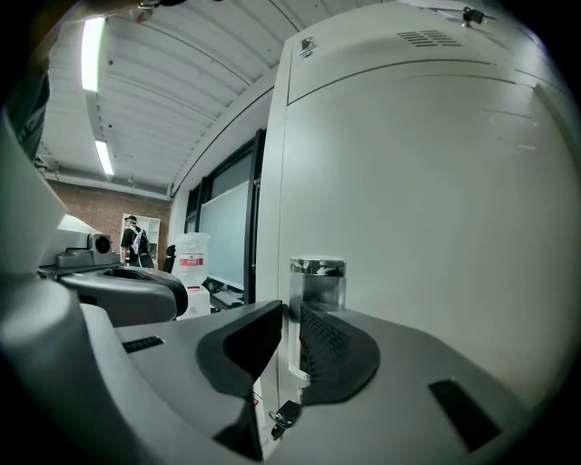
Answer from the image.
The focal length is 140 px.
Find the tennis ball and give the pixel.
tennis ball not visible

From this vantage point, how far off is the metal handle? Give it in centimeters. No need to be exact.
about 10 centimeters

